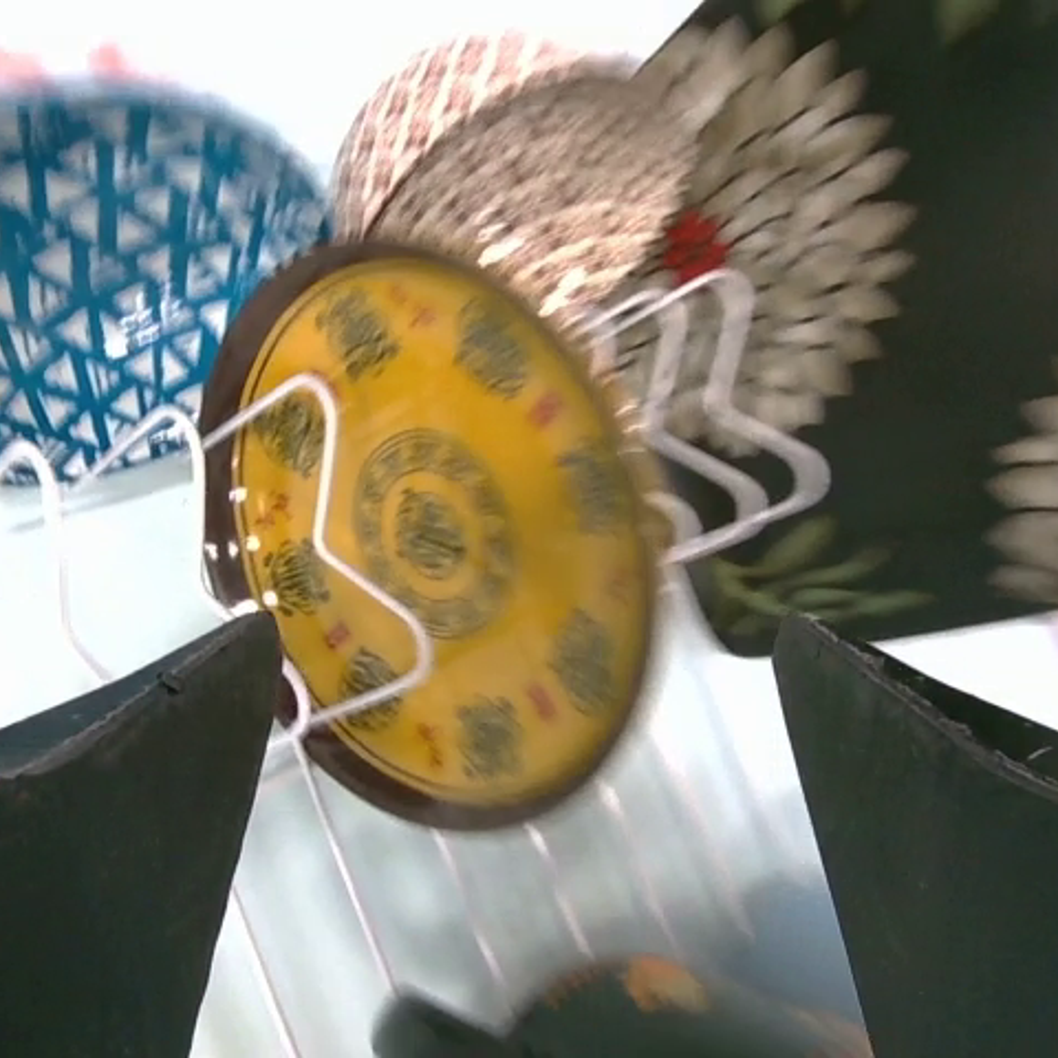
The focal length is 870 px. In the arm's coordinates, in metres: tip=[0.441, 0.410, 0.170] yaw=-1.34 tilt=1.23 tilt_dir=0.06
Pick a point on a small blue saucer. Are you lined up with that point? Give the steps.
Small blue saucer: at (38, 285)
Where the gripper would land if lowered vertically: (374, 694)
Gap right in the image ≈ -0.097 m
Gap up in the image ≈ 0.105 m
Image right, in the arm's axes = (cos(yaw), sin(yaw)) = (cos(-1.34), sin(-1.34)) = (0.229, -0.973)
Image up, in the arm's axes = (-sin(yaw), cos(yaw)) = (0.973, 0.229)
Move = gap right · image right + gap up · image up = -0.097 · (0.229, -0.973) + 0.105 · (0.973, 0.229) = (0.080, 0.118) m
Goal = tip + move = (0.441, 0.410) + (0.080, 0.118) = (0.521, 0.528) m
Length of the move = √(0.080² + 0.118²) = 0.143 m
Lined up (within 0.02 m)? 0.143 ≥ 0.02, so no
